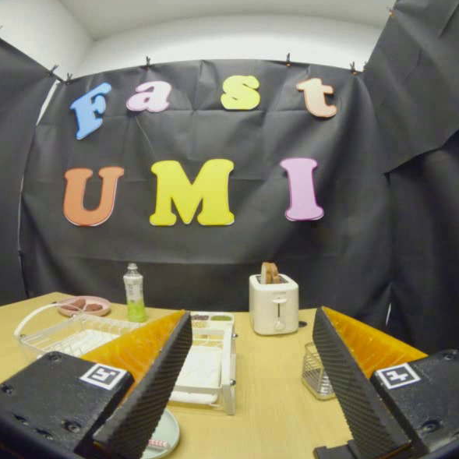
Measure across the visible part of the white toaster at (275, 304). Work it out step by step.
Physical size ≈ 12.3 cm
Edges: (249, 304), (297, 304)
Size in the image = 297 - 249 = 48 px
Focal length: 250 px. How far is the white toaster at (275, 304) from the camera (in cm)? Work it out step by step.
Distance = focal length * physical size / size in the image = 250 * 12.3 / 48 = 64.1 cm
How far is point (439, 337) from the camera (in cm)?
57.2
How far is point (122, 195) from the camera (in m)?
0.936
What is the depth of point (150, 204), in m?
0.945
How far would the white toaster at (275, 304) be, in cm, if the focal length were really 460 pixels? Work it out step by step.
Distance = focal length * physical size / size in the image = 460 * 12.3 / 48 = 117.9 cm
